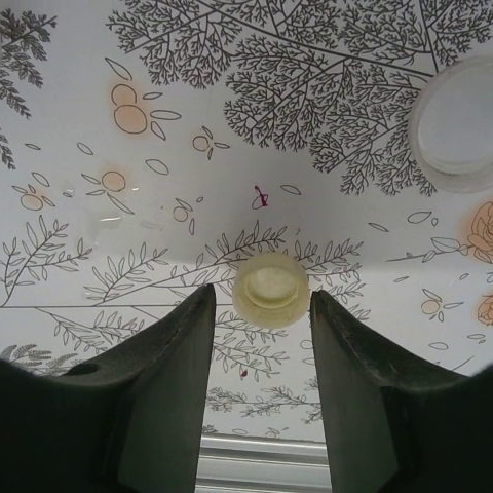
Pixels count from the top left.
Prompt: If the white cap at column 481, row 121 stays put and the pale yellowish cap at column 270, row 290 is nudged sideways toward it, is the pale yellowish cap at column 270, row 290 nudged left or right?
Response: Right.

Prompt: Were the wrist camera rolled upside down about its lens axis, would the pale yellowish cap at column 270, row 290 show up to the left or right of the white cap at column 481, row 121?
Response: Right.

